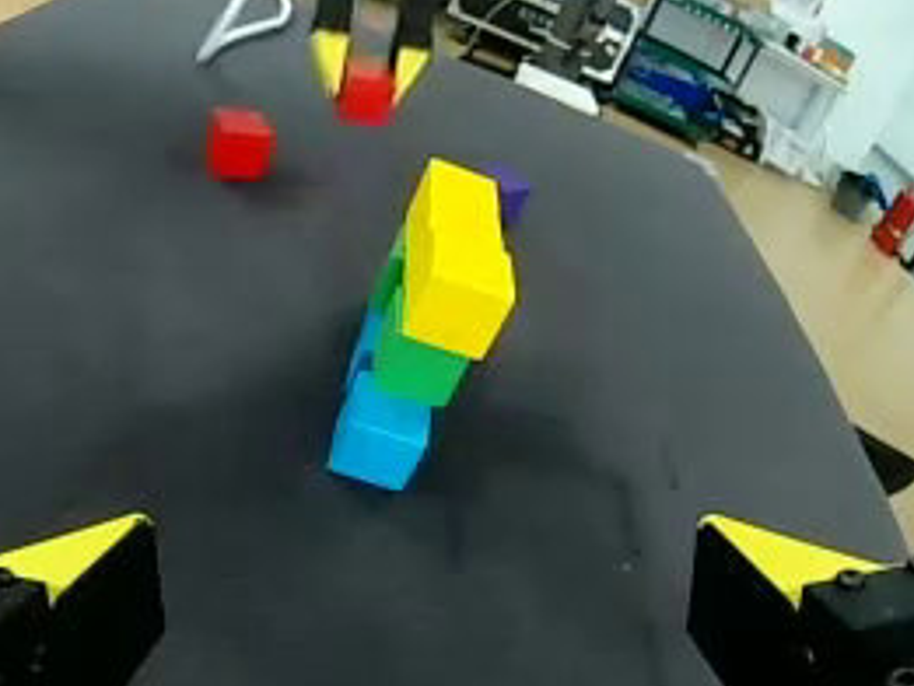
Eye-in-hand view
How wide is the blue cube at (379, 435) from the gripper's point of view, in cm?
Something like 3.1 centimeters.
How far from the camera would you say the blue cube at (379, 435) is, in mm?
Roughly 261 millimeters.
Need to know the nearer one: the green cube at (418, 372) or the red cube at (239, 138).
The nearer one is the green cube.
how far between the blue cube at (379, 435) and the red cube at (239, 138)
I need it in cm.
I'd say 22.0 centimeters.
